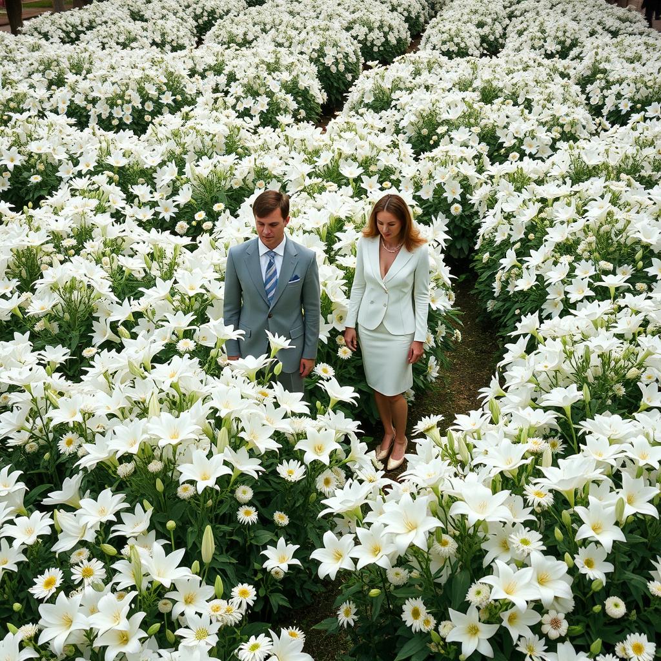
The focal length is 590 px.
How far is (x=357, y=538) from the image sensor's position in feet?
8.73

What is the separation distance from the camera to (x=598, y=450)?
2.27 meters

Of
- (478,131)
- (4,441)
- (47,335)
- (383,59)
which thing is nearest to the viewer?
(4,441)

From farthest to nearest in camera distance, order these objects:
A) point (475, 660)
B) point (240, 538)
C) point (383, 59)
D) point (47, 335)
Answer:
point (383, 59) → point (47, 335) → point (240, 538) → point (475, 660)

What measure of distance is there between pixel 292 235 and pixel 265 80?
582 centimetres

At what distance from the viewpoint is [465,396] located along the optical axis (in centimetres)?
500

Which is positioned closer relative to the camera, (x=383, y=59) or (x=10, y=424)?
(x=10, y=424)

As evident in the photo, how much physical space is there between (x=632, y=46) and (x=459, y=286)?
344 inches

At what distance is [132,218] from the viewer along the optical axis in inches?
203

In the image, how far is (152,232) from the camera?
456 centimetres

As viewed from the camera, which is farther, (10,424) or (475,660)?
(10,424)

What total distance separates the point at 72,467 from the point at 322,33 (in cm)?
1321

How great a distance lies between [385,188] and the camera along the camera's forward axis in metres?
6.25

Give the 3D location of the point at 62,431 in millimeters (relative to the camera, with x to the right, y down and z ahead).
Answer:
(-1349, 508, 2990)

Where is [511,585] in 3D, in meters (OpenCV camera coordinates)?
(0.59, 0.83, 1.93)

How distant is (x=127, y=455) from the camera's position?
269 centimetres

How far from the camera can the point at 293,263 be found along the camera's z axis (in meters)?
3.56

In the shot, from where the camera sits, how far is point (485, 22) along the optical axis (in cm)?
1753

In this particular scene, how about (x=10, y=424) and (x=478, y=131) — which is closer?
(x=10, y=424)

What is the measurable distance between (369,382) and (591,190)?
9.67ft

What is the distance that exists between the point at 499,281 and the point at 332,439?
296cm

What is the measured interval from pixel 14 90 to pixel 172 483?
8.73 m

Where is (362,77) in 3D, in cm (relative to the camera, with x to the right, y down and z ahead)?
(59, -468, 1101)
